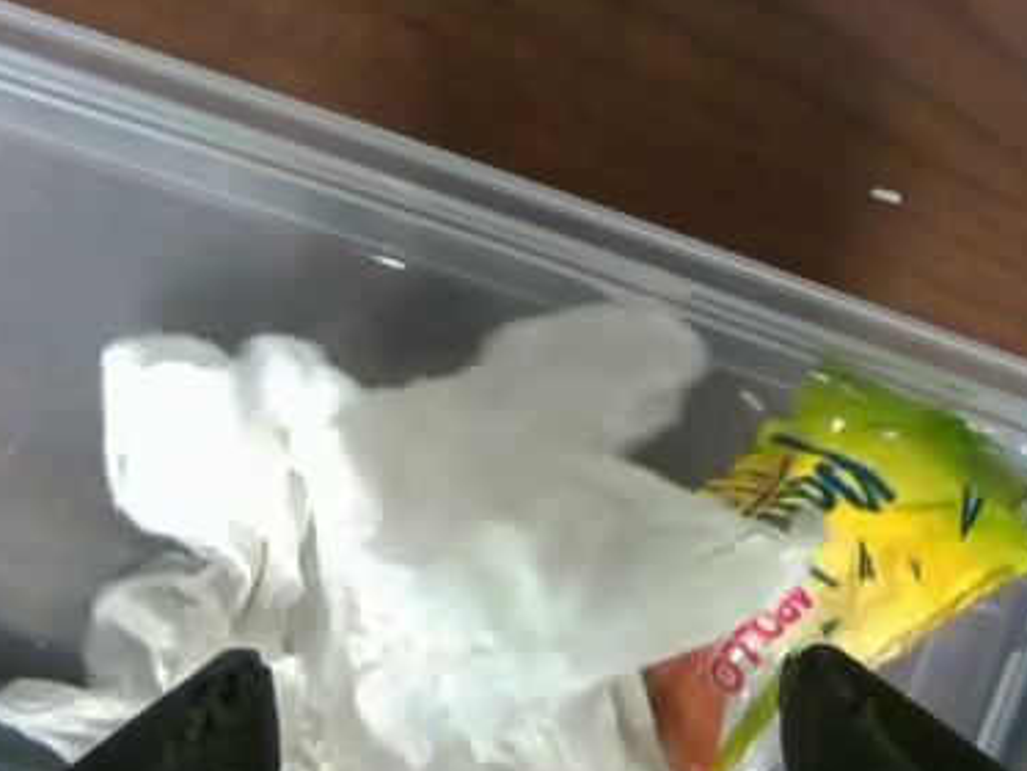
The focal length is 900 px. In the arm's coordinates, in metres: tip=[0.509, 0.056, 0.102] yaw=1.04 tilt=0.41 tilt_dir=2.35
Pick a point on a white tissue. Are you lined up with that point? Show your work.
White tissue: pixel (455, 568)
Spot straight below the gripper: (480, 563)
Offset right in the picture ≈ -0.004 m
Offset up in the picture ≈ -0.001 m
Picture right, in the arm's axes = (cos(yaw), sin(yaw)) = (cos(1.04), sin(1.04)) = (0.506, 0.862)
Picture up, in the arm's axes = (-sin(yaw), cos(yaw)) = (-0.862, 0.506)
Move = offset right × picture right + offset up × picture up = -0.004 × (0.506, 0.862) + (-0.001) × (-0.862, 0.506) = (-0.001, -0.004) m
Goal = tip + move = (0.509, 0.056) + (-0.001, -0.004) = (0.508, 0.052) m
Length of the move = √((-0.001)² + (-0.004)²) = 0.004 m
Lined up (within 0.02 m)? 0.004 < 0.02, so yes
